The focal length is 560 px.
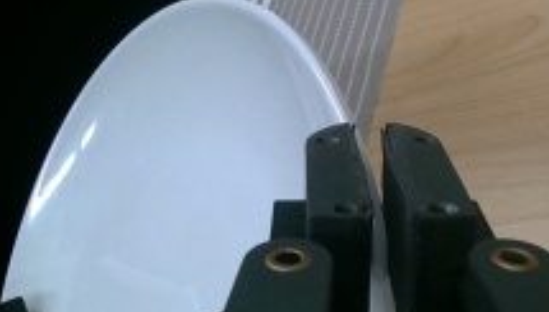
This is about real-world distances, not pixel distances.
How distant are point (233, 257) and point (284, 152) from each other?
3.9cm

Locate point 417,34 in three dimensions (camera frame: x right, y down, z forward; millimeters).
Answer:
(79, -67, 300)

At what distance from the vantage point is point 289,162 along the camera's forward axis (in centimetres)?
14.2

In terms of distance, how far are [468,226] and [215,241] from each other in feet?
0.365

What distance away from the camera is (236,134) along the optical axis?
16.7 cm

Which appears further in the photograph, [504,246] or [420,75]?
[420,75]

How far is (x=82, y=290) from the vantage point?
0.224 metres

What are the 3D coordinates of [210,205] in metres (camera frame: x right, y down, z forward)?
(-0.020, 0.015, 0.176)

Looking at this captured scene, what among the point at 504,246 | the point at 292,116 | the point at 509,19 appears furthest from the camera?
the point at 509,19

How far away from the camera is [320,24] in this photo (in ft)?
1.261

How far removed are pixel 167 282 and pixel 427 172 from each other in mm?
126

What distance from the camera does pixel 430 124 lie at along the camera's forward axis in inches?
10.40

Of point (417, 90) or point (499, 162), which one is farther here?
point (417, 90)

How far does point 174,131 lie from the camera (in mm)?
194

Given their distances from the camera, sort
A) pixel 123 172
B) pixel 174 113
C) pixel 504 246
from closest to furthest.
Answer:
pixel 504 246
pixel 174 113
pixel 123 172

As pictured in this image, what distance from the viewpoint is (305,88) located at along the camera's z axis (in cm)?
12.5

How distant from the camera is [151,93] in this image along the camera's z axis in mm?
200

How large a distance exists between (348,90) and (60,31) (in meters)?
0.949

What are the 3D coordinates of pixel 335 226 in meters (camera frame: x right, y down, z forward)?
(0.008, 0.009, 0.075)

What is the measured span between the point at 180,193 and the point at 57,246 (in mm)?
75

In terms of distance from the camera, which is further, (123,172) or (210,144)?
(123,172)

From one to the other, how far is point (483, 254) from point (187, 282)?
12.6 centimetres

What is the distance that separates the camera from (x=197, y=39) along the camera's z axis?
178mm
